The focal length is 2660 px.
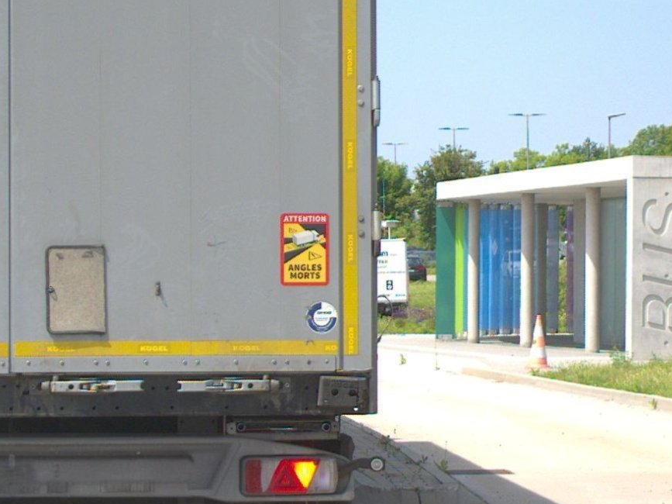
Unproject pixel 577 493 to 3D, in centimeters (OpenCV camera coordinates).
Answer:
(166, 165, 1824)

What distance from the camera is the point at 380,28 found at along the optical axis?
29.6ft

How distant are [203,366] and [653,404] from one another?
21362mm

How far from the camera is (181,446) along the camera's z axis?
1146 cm

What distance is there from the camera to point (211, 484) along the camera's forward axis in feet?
30.3

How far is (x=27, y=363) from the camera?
891 cm

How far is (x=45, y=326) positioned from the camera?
9.16 metres

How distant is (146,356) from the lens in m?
8.95

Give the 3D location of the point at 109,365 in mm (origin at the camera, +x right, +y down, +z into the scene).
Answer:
(-761, 379, 8935)

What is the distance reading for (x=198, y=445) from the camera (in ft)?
36.9

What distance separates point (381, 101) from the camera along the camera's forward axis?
903cm

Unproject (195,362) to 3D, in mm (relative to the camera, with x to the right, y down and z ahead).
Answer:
(-472, 371, 8953)

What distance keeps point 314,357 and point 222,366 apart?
317 mm

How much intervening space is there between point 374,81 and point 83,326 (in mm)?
1296

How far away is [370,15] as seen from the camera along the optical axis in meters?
9.06
